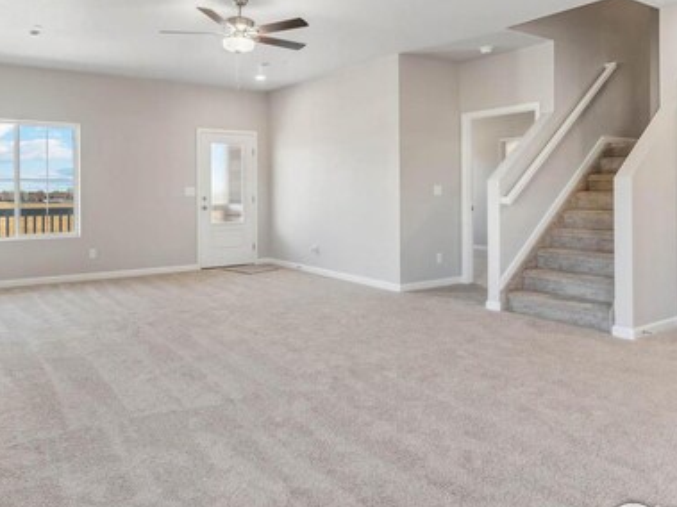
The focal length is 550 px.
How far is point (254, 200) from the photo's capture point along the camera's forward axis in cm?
830

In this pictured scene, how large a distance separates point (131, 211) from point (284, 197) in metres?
2.30

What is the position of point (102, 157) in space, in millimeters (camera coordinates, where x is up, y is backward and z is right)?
(1247, -6679, -3081)

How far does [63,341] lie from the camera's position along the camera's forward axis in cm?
397

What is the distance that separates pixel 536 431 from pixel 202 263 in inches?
227

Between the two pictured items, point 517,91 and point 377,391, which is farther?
point 517,91

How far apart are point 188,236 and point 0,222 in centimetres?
247

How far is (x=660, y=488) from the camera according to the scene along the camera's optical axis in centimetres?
238

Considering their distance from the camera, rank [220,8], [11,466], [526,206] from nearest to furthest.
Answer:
[11,466] → [220,8] → [526,206]

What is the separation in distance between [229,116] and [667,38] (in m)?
5.25

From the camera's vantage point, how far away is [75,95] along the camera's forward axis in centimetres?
640

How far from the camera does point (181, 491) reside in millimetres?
2096

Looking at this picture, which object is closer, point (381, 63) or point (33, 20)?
point (33, 20)

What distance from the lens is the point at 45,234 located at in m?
6.36

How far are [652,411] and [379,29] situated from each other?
385cm

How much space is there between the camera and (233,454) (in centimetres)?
243

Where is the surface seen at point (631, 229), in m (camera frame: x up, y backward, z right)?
(0.21, -4.63, 2.21)

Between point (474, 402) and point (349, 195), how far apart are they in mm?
4307

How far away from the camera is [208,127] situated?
7666 millimetres

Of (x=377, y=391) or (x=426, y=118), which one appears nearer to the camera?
(x=377, y=391)

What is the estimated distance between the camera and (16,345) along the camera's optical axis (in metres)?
3.84

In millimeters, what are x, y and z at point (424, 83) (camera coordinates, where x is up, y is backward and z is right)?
(2046, -6613, 985)

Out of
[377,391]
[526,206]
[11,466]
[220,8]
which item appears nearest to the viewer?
[11,466]
